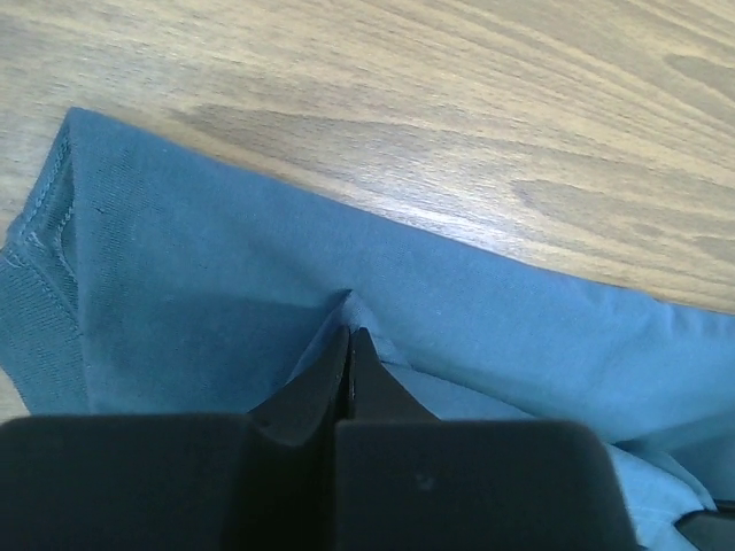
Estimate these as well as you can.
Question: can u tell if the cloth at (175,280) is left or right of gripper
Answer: left

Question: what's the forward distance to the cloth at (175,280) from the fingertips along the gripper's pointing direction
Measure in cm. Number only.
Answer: 0.7

